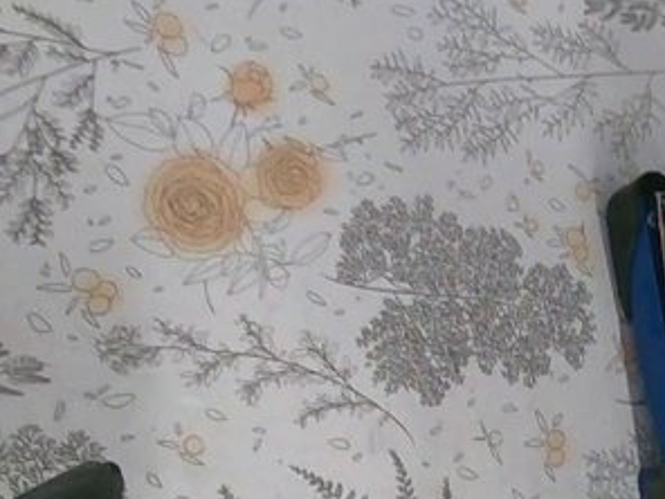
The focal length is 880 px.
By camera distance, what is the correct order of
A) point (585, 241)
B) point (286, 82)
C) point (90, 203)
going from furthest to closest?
point (585, 241)
point (286, 82)
point (90, 203)

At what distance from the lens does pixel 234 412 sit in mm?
335

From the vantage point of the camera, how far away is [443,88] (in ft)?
1.318

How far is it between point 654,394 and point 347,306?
15.1 cm

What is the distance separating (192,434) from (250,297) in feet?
0.190

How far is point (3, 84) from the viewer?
33.4 cm

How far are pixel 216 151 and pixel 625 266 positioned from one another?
0.194m

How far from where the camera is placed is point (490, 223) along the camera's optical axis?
395 mm

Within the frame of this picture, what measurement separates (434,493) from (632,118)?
21.6 cm

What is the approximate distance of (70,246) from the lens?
1.078 ft

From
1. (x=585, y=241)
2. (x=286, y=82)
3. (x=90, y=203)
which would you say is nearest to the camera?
(x=90, y=203)

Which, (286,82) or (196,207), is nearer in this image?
(196,207)

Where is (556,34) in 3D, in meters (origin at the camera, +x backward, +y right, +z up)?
(-0.432, 0.109, 0.103)

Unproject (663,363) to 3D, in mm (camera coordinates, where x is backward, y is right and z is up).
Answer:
(-386, 151, -51)

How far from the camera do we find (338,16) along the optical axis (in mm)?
391

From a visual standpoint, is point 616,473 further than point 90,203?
Yes

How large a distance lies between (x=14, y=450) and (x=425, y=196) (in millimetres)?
195

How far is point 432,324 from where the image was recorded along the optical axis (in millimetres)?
373

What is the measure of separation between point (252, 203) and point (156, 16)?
81 millimetres

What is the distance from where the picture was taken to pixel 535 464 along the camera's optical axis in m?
0.376

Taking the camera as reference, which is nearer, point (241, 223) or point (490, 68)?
point (241, 223)

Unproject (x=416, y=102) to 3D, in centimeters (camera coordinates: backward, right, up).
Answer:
(-39.5, 3.8, 6.4)

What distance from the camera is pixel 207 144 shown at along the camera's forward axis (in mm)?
356
